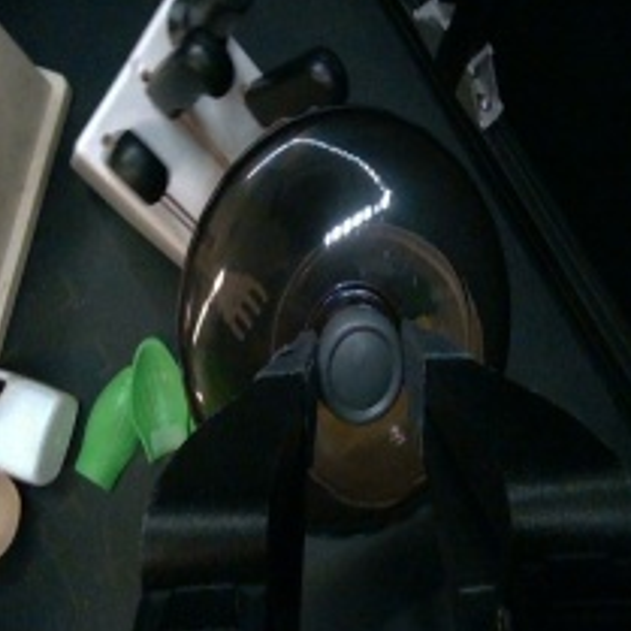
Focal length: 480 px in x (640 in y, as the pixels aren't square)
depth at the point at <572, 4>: 22.8 centimeters
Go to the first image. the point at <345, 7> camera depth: 34.1 centimeters
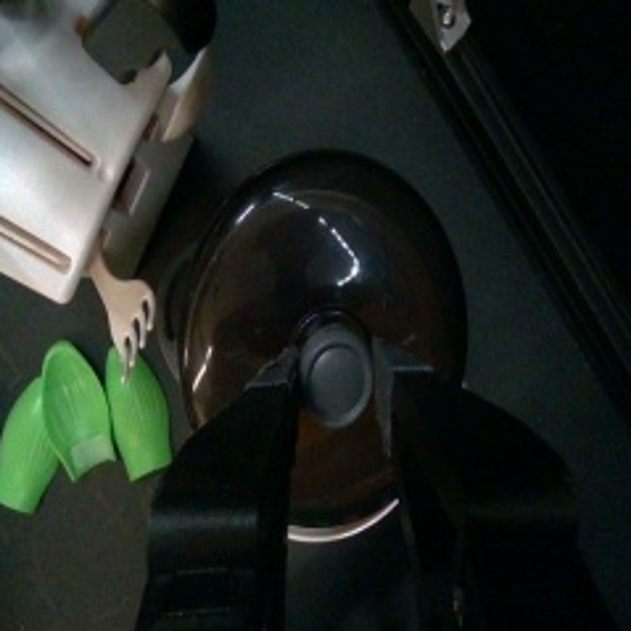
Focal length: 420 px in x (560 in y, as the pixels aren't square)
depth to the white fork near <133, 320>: 14.8 centimeters
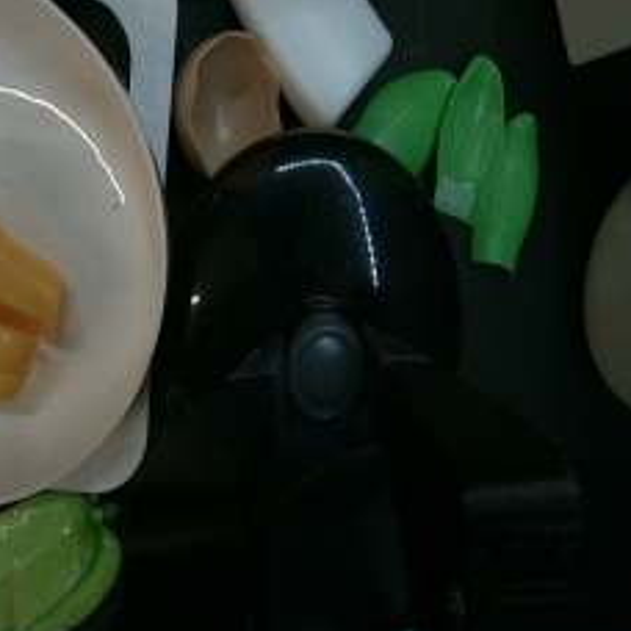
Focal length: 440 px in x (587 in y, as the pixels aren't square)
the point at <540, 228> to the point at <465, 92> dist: 7.1 centimeters
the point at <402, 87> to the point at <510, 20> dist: 6.4 centimeters
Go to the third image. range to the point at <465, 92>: 19.3 centimeters
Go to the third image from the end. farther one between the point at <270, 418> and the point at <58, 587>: The point at <58, 587>
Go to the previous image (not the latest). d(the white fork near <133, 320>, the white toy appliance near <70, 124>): 5.3 centimeters
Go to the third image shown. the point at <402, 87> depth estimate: 19.4 centimeters
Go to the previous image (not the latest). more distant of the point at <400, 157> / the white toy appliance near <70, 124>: The point at <400, 157>
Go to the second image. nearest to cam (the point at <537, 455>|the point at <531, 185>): The point at <537, 455>
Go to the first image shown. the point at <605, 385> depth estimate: 30.5 centimeters
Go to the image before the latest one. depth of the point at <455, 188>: 23.5 centimeters
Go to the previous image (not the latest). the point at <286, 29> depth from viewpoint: 23.2 centimeters
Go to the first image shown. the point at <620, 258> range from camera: 27.4 centimeters
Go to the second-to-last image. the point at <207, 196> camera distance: 22.8 centimeters
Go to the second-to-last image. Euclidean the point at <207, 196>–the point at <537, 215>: 17.9 centimeters
